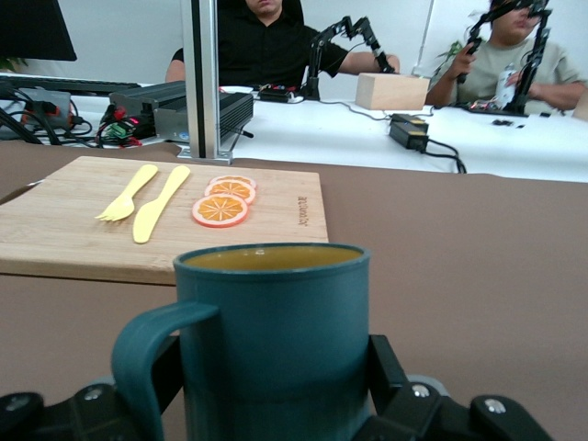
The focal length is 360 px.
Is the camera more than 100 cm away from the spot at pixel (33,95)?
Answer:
no
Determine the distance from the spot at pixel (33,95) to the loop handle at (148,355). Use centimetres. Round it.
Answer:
about 77 cm
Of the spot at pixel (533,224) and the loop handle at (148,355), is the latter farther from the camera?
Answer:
no
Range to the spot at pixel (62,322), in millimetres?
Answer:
about 247 mm
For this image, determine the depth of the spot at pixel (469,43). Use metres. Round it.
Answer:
about 1.08 m
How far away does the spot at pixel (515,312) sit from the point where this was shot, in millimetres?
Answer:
about 292 mm
